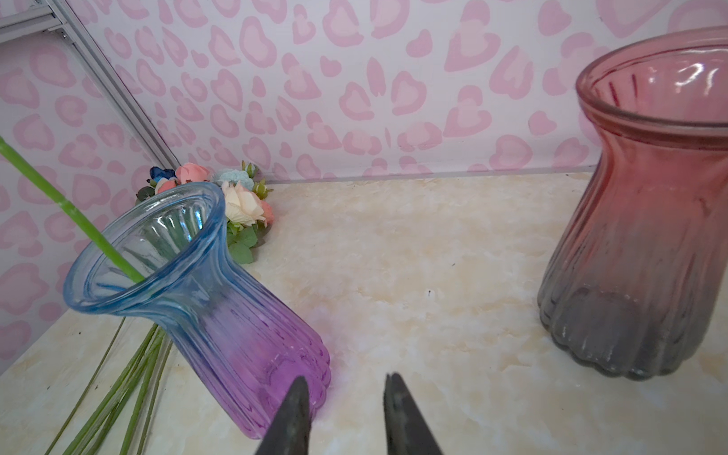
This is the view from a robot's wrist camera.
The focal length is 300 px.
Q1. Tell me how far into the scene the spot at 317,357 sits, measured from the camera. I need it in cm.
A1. 29

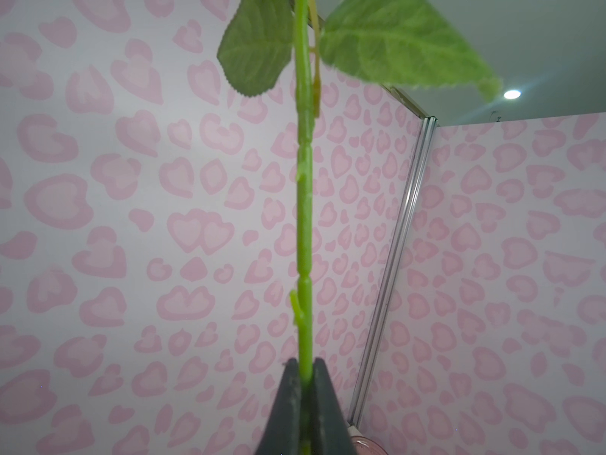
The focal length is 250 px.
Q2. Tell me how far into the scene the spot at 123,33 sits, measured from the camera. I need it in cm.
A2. 37

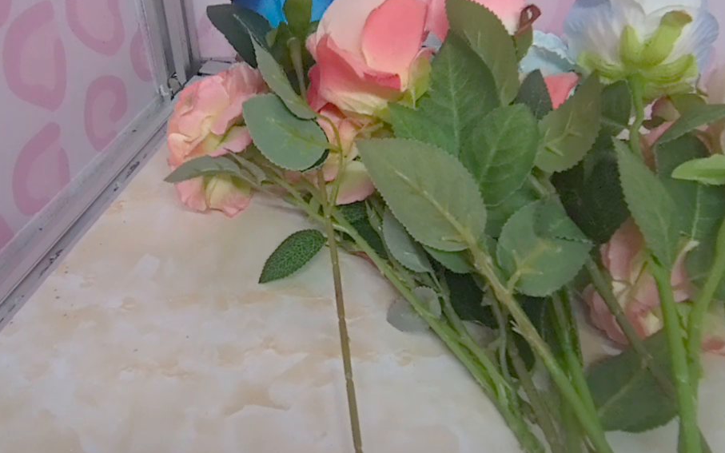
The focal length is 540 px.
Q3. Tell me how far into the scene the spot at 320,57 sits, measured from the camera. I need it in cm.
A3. 27

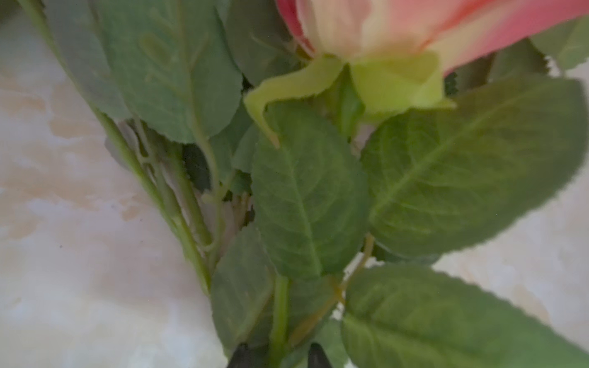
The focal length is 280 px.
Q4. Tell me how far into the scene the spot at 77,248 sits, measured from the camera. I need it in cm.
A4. 10

